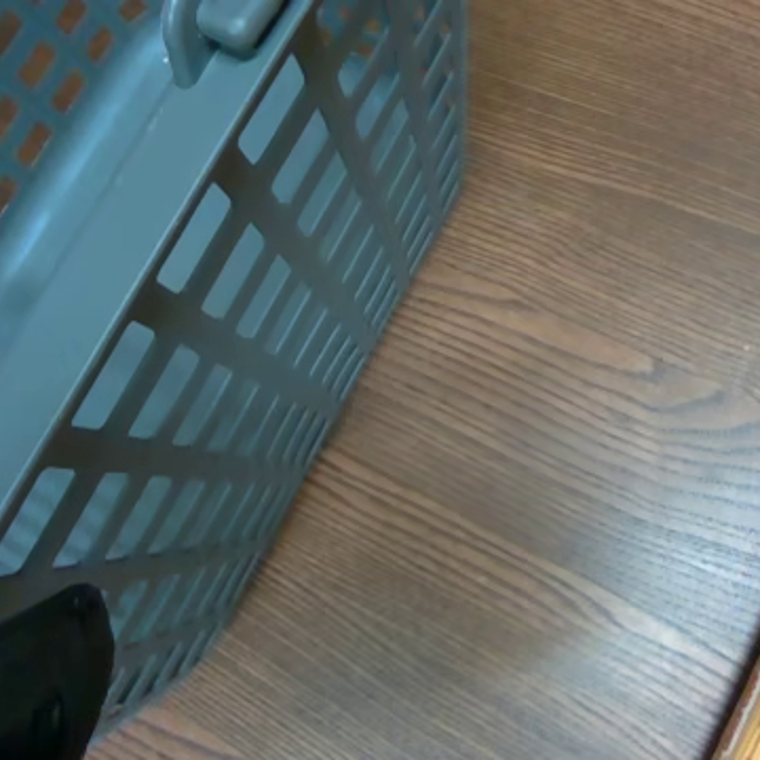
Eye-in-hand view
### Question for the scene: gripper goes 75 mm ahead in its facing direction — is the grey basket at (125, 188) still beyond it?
No.

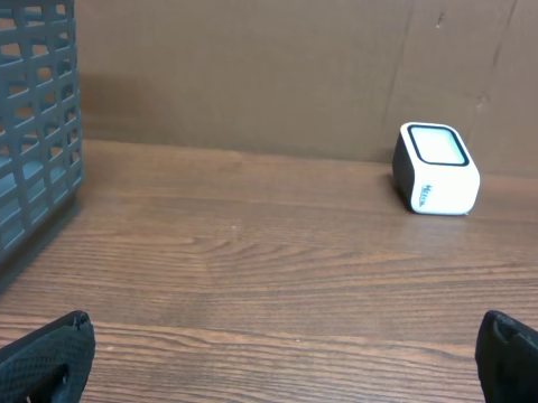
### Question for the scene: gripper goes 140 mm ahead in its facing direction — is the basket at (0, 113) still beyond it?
Yes.

